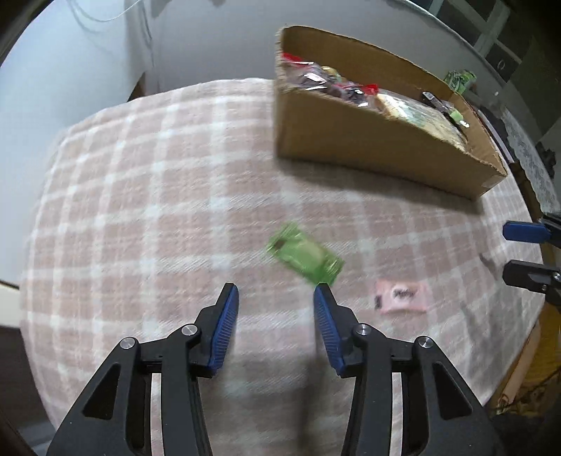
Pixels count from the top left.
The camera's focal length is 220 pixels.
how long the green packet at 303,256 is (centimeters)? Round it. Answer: I make the green packet at 303,256 about 5cm.
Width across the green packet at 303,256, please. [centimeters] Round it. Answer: I'd say 2cm.
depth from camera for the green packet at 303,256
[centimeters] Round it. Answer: Around 13cm.
